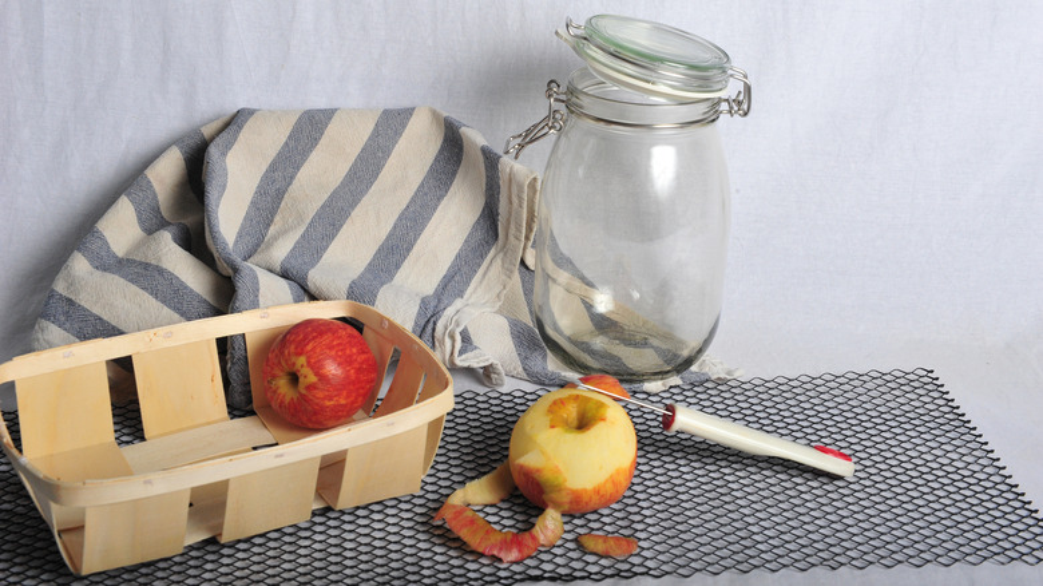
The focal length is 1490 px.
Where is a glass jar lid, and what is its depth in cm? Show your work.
Location: (650, 58)
Edge pixels: (558, 31), (728, 79)
Apparent size = √((728 - 558)² + (79 - 31)²) = 177 px
Physical size ≈ 11.0 cm
Distance = focal length × physical size / apparent size = 1490 × 11.0 / 177 = 92.6 cm
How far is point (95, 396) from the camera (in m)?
0.893
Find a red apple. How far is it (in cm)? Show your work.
Location: (318, 373)
Edge pixels: (272, 406), (365, 341)
Apparent size = √((365 - 272)² + (406 - 341)²) = 113 px
Physical size ≈ 6.9 cm
Distance = focal length × physical size / apparent size = 1490 × 6.9 / 113 = 91.0 cm
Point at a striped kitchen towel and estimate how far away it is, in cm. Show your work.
Location: (317, 236)
Edge pixels: (82, 241), (702, 375)
Apparent size = √((702 - 82)² + (375 - 241)²) = 634 px
Physical size ≈ 45.0 cm
Distance = focal length × physical size / apparent size = 1490 × 45.0 / 634 = 105.8 cm
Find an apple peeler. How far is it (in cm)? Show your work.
Location: (741, 436)
Edge pixels: (570, 380), (853, 468)
Apparent size = √((853 - 570)² + (468 - 380)²) = 296 px
Physical size ≈ 18.0 cm
Distance = focal length × physical size / apparent size = 1490 × 18.0 / 296 = 90.6 cm
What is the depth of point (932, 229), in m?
1.160
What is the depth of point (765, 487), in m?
0.904
